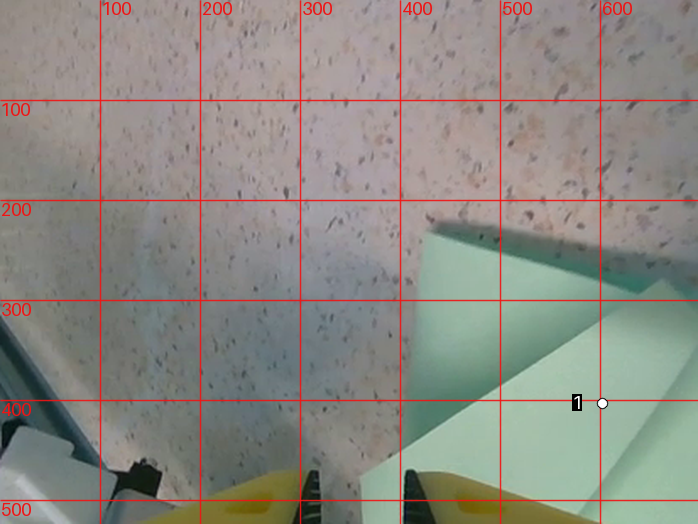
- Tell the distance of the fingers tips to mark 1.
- Around 7 cm to mark 1.
